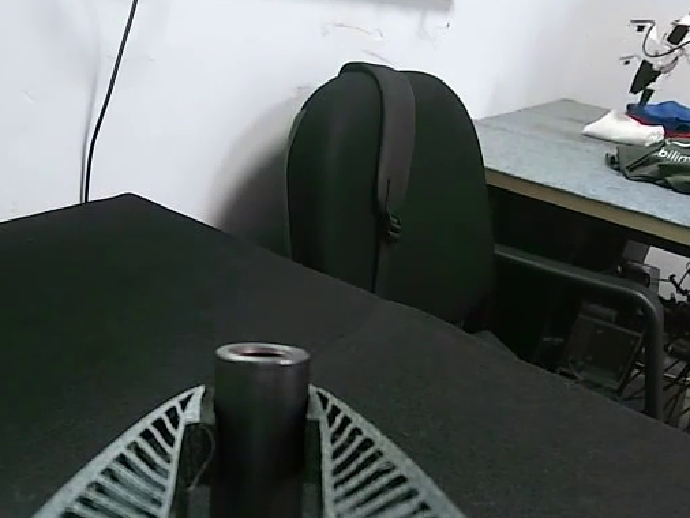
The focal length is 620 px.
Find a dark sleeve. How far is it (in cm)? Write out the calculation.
Pixel: (257, 434)
Endpoints: (218, 440), (304, 440)
Size in the image = 304 - 218 = 86 px
Real size ~ 1.8 cm
Depth = focal length * real size / size in the image = 620 * 1.8 / 86 = 13.0 cm
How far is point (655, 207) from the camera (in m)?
1.127
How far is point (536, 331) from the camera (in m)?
1.382
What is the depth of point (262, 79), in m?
0.849
